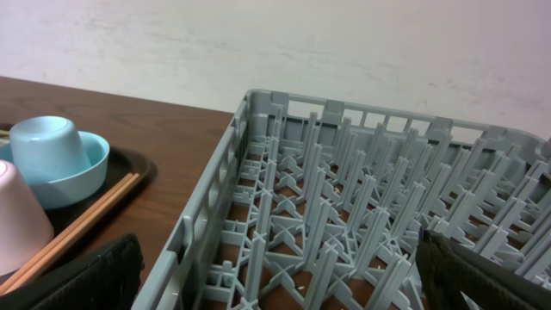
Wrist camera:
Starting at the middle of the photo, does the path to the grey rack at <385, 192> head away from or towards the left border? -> Away from
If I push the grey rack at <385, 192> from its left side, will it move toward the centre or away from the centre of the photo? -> Away from the centre
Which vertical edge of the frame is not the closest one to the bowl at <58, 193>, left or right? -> Right
